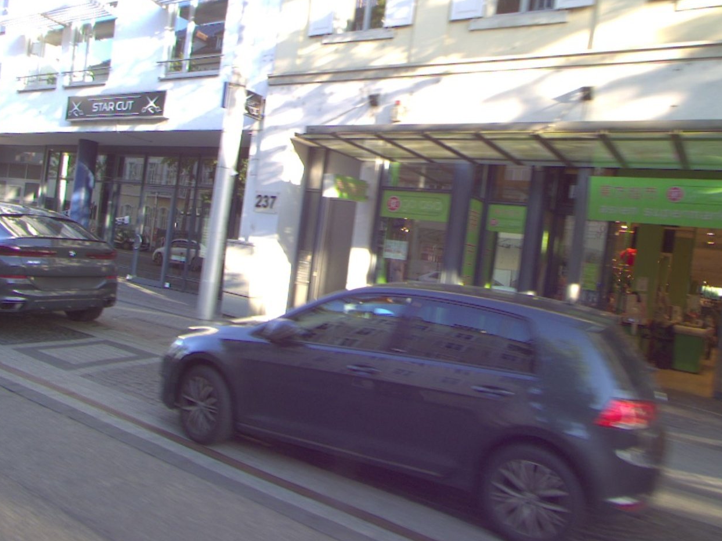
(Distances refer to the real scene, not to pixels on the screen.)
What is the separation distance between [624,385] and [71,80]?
1634cm

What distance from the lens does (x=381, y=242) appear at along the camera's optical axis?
991 cm

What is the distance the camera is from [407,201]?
9548mm

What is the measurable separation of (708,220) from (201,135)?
1020cm

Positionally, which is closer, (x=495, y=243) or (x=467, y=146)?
(x=467, y=146)

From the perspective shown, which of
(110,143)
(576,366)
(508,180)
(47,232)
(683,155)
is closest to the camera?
(576,366)

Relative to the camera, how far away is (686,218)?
7437 mm

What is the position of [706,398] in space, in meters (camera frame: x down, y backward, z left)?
(1.86, -8.44, -5.22)

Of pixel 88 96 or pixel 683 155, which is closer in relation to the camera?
pixel 683 155

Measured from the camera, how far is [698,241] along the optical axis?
1659 cm

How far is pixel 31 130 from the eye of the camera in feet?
53.6

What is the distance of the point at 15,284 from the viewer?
7.53 metres

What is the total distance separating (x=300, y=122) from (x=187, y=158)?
208 inches

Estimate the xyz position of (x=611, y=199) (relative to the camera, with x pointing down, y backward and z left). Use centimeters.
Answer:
(-98, -797, -356)

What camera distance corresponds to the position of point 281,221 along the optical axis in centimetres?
1108

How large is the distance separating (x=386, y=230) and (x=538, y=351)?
6517mm

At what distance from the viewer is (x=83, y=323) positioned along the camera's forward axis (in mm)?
9133

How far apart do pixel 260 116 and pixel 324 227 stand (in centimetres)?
247

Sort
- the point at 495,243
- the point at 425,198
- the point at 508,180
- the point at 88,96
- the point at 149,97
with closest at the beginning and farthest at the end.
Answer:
the point at 425,198 < the point at 495,243 < the point at 508,180 < the point at 149,97 < the point at 88,96

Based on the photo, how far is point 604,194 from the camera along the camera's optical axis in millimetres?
8011

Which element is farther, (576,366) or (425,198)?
(425,198)

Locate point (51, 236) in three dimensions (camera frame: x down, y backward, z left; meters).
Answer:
(-0.46, -8.12, 4.27)

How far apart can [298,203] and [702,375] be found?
348 inches
